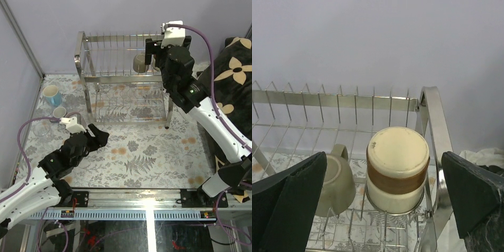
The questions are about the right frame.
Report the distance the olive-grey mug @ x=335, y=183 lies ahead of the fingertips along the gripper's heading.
1.9 centimeters
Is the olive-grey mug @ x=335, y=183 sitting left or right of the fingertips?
left
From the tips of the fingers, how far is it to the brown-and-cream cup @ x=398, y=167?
5.7 centimeters
